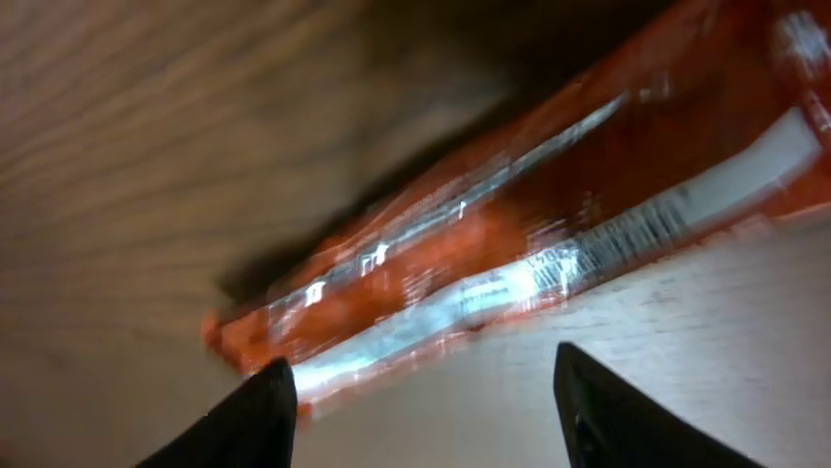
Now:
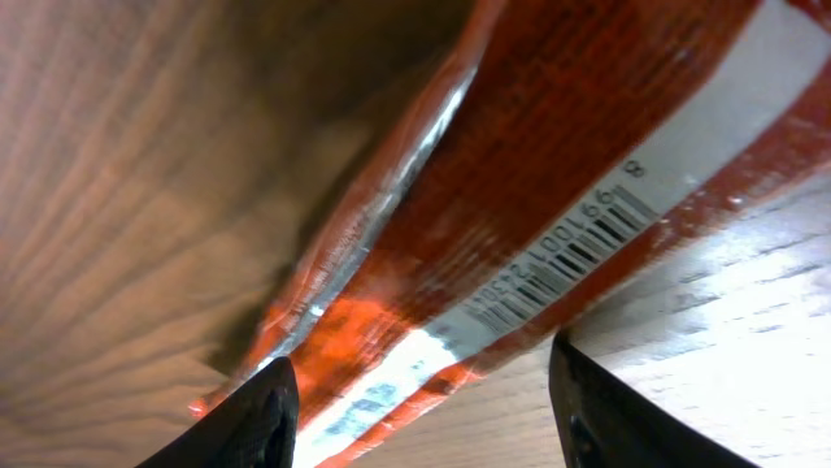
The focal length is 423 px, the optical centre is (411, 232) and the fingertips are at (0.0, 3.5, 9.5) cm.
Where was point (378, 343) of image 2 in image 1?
[426, 283]
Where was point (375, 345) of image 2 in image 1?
[423, 283]
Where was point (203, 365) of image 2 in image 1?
[212, 285]
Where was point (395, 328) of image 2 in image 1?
[449, 272]
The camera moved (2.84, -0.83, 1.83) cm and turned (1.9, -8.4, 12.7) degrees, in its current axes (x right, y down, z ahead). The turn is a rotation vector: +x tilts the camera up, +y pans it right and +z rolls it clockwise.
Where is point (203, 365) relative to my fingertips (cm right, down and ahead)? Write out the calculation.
Same point in image 1: (212, 285)
Lens distortion: small
Corrected for the turn = (212, 285) rotated by (-1.9, 8.4, -12.7) degrees = (299, 330)
Shift in x = 299 - 203 = 96 px
Pixels from centre = 299 - 411 = -112 px
Depth = (focal length * move right - pixels from centre * move ahead) / shift = (423 * 2.84 - (-112) * 1.83) / 96 = (1201.32 - (-204.96)) / 96 = 1406.28 / 96 = 14.6 cm
Right of the camera: about -7.3 cm
Down from the camera: about 4.7 cm
From the fingertips = (right, down, depth) - fingertips = (-7.3, 4.7, 14.6) - (0.0, 3.5, 9.5) = (-7.3, 1.2, 5.1) cm
Would closing now pinch that exact spot? no
